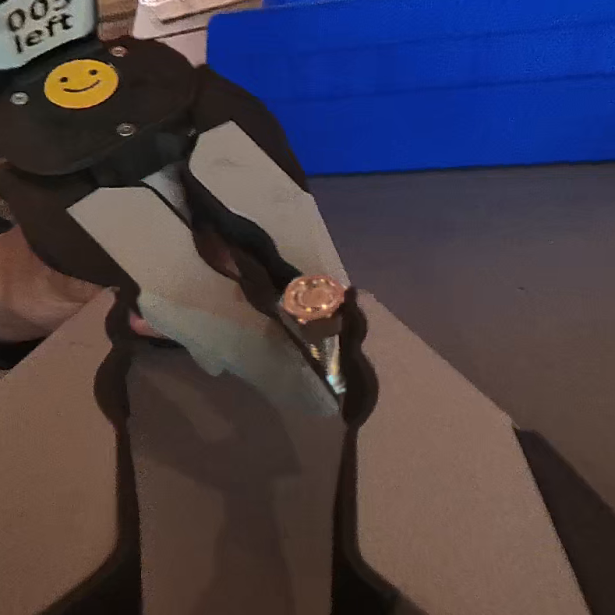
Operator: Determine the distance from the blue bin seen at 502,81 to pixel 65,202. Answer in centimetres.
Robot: 24.5 centimeters
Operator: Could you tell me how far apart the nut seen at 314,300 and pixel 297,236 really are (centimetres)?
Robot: 3.9 centimeters
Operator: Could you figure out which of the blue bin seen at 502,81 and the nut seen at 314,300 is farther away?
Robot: the blue bin
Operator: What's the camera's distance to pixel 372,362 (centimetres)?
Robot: 10.9 centimeters
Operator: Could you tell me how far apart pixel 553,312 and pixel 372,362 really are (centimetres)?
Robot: 20.8 centimeters
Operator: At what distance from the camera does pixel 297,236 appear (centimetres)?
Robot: 19.1 centimeters
